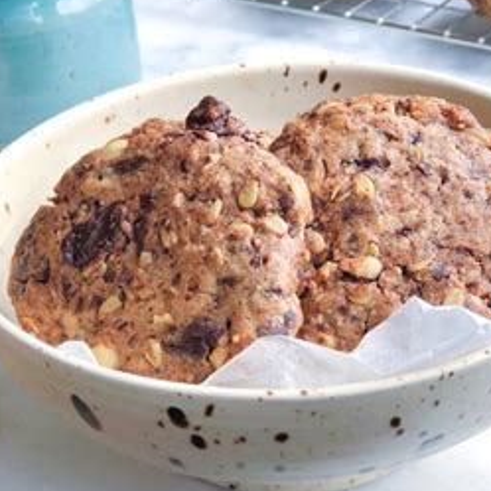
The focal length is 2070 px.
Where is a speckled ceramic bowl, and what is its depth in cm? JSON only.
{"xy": [273, 419], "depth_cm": 47.8}
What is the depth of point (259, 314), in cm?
50.4
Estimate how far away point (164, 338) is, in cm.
50.7
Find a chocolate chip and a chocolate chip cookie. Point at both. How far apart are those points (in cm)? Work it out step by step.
Chocolate chip: pixel (91, 235), depth ≈ 52.8 cm
Chocolate chip cookie: pixel (168, 247), depth ≈ 51.7 cm
Gap in the image plane ≈ 2.0 cm
Depth gap = 52.8 - 51.7 = 1.1 cm
Total distance = sqrt(gap in the image plane^2 + depth gap^2) = sqrt(2.0^2 + 1.1^2) = 2.3 cm
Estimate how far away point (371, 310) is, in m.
0.516
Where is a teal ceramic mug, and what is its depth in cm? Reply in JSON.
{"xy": [4, 14], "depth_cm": 69.7}
